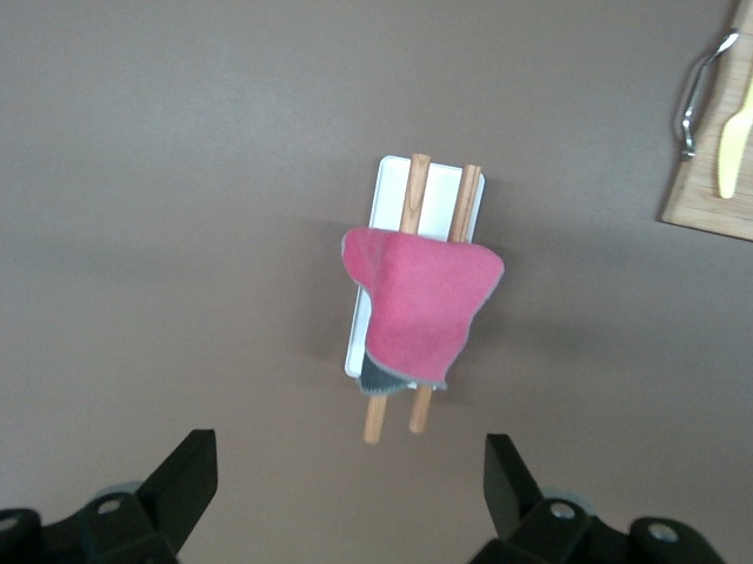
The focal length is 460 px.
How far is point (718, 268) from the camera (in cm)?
47.4
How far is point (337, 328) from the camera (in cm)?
50.4
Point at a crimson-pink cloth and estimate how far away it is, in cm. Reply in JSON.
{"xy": [427, 287], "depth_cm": 36.4}
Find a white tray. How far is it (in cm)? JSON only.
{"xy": [442, 182], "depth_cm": 45.7}
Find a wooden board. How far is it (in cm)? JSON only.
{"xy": [694, 206], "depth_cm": 44.7}
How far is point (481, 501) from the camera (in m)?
0.548
